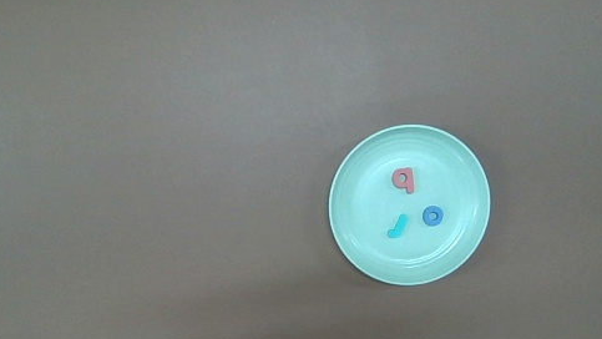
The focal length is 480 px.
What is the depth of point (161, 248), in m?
0.633
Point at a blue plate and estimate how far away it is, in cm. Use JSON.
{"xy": [410, 190], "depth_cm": 60.9}
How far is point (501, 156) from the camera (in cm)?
60.7
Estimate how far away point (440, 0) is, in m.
0.582
